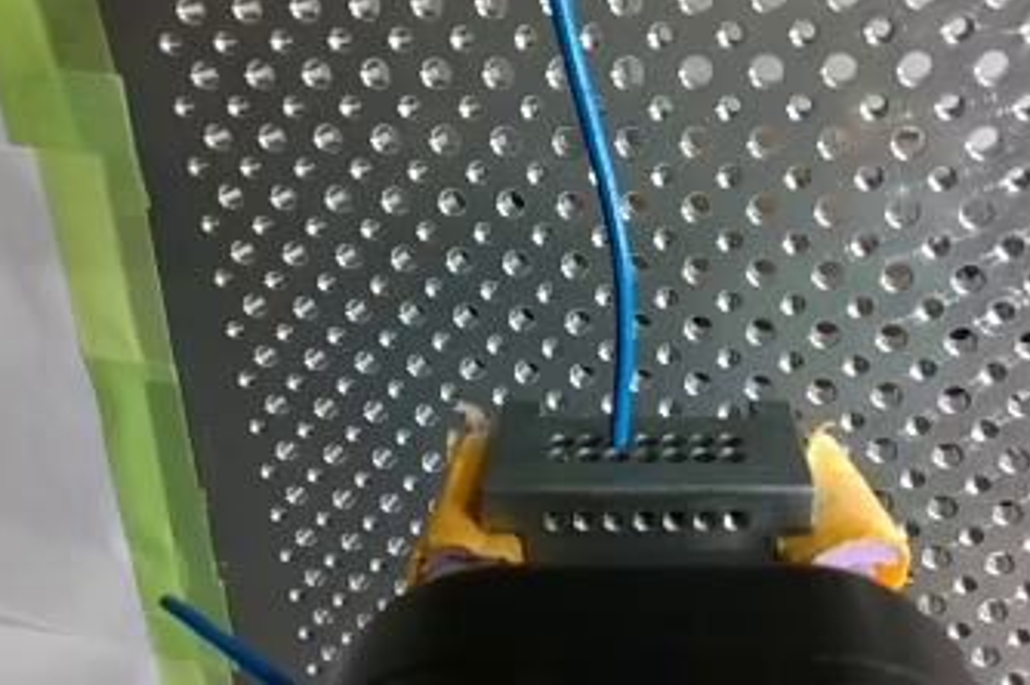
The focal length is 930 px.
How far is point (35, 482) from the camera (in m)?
0.405
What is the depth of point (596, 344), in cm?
31.1
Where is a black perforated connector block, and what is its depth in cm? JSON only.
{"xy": [692, 498], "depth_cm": 11.5}
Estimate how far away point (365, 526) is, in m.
0.367
